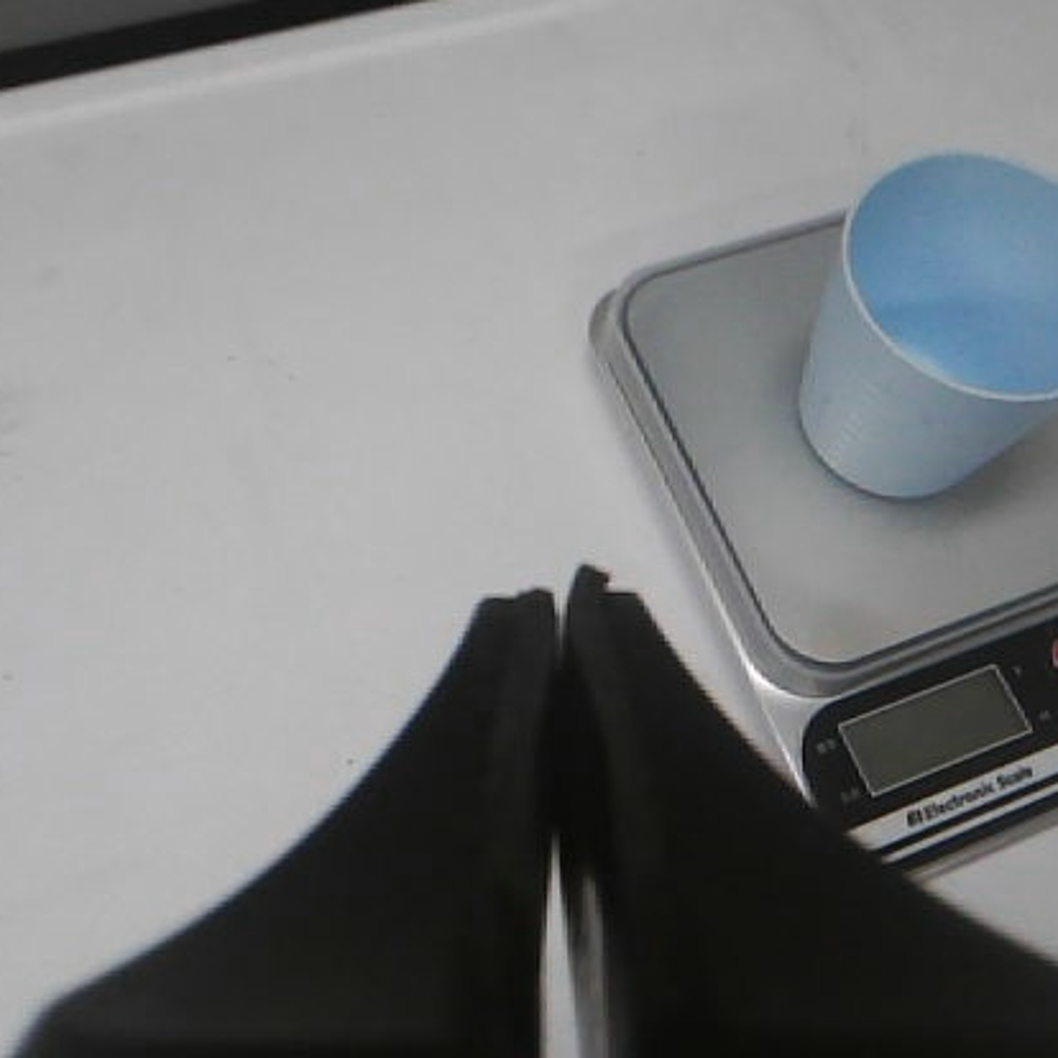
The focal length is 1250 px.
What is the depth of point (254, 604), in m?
0.382
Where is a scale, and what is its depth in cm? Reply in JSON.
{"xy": [977, 660], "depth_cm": 37.3}
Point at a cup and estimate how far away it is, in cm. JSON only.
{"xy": [977, 302], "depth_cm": 36.6}
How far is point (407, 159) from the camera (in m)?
0.472
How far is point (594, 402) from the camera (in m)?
0.429
